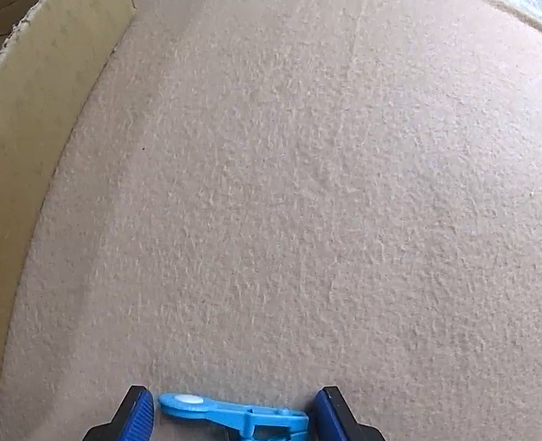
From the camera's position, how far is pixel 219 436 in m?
0.112

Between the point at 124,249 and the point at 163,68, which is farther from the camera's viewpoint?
the point at 163,68

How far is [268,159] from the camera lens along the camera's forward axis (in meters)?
0.142

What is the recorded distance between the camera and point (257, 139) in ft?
0.476

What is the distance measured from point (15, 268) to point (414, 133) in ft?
0.594

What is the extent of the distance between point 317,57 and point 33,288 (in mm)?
167

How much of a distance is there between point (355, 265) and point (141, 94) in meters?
0.122

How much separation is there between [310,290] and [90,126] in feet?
0.412

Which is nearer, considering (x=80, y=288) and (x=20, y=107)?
(x=20, y=107)

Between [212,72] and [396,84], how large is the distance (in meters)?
0.084

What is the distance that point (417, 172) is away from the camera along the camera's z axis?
0.138 m

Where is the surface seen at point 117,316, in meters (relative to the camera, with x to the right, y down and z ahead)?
(-0.060, 0.036, 0.127)

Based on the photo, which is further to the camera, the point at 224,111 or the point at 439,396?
the point at 224,111

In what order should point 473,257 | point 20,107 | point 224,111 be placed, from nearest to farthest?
point 20,107, point 473,257, point 224,111

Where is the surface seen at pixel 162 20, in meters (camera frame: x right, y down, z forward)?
(-0.056, -0.116, 0.172)

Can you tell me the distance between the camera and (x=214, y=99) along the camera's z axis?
15.2 centimetres

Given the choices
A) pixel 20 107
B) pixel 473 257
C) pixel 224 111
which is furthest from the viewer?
pixel 224 111

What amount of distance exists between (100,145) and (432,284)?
0.152 meters

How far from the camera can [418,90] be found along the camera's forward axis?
0.150 m

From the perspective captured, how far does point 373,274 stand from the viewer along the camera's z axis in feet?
0.416

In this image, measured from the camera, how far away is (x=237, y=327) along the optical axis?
124 millimetres

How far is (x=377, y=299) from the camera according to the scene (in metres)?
0.124

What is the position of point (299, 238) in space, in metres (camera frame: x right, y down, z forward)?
(0.010, 0.007, 0.132)
